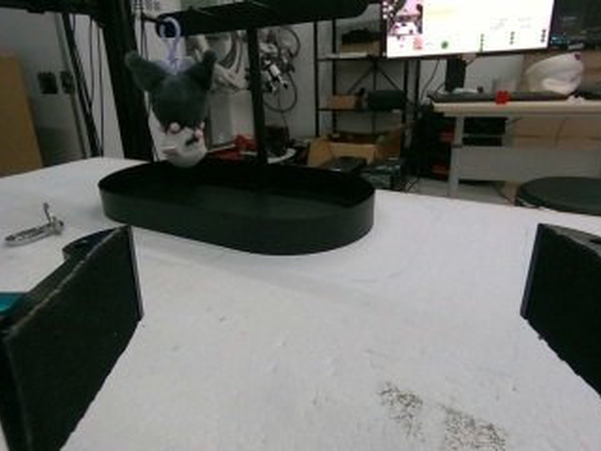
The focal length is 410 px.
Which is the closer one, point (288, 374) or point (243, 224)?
point (288, 374)

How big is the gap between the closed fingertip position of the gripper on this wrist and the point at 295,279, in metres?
0.164

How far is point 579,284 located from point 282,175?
15.63 inches

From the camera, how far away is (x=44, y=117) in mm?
1948

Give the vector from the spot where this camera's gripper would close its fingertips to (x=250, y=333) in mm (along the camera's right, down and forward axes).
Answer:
(-32, 50, 107)

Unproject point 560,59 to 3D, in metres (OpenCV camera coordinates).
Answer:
(0.926, -0.593, 1.478)

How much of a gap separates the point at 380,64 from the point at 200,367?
3224 mm

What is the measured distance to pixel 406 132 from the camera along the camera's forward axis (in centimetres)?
281.9

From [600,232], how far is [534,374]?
8.28 inches

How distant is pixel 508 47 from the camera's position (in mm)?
1509

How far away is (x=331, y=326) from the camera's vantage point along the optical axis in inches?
8.81

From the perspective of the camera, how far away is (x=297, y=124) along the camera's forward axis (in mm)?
3456

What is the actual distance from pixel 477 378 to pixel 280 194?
303 mm

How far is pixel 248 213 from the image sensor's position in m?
0.404

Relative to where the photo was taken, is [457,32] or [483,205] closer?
[483,205]

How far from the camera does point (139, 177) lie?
18.93 inches

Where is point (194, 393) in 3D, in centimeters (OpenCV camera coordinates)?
(-4.7, 7.5, 17.9)

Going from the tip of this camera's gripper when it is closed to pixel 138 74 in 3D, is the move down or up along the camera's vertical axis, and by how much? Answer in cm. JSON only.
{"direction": "up", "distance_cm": 16.9}

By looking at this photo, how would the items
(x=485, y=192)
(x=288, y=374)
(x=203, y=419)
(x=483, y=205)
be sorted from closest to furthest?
1. (x=203, y=419)
2. (x=288, y=374)
3. (x=483, y=205)
4. (x=485, y=192)

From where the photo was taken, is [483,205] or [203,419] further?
[483,205]

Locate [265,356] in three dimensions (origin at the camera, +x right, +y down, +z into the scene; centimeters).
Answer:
(-1.7, 6.5, 20.2)

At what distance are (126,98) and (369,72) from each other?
253.9 cm

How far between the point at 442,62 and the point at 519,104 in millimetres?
1873

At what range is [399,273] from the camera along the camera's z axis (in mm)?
278

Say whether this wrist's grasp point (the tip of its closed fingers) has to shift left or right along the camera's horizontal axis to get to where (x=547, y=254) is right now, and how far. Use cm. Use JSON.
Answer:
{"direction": "right", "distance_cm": 4.1}

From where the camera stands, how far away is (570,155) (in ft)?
5.330

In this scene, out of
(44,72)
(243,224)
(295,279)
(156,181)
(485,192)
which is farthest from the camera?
(485,192)
